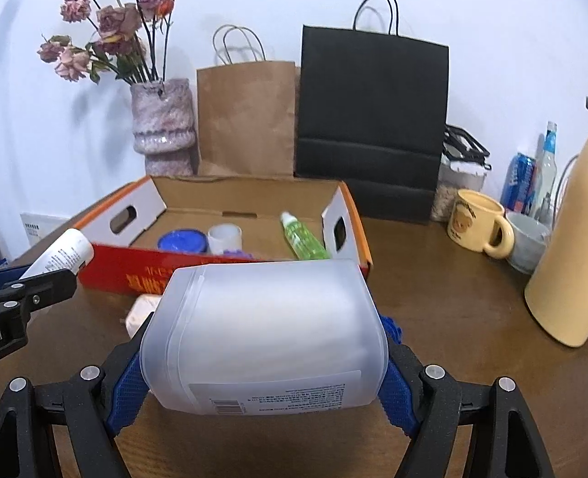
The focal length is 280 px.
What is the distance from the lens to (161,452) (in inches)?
5.26

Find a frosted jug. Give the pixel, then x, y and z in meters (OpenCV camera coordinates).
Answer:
(267, 335), at (-0.008, 0.031, 0.085)

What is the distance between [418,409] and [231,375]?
5.7cm

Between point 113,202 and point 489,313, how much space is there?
1.673 feet

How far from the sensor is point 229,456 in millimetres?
141

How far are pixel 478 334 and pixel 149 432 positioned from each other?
32.1cm

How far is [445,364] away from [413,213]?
0.307m

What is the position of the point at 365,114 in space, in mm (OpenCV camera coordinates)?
(119, -198, 410)

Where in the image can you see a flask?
(578, 239)

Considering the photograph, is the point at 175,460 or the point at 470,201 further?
the point at 470,201

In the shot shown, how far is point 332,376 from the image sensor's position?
0.079 m

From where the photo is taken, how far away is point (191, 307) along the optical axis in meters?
0.092

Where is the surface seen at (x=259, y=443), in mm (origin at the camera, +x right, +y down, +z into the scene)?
(-19, 139, 153)

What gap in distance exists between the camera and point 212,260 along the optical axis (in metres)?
0.227

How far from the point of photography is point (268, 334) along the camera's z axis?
0.086m

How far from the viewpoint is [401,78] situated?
372mm

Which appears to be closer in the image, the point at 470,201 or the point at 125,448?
the point at 125,448

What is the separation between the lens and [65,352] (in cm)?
18.4

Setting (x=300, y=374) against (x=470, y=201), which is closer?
(x=300, y=374)
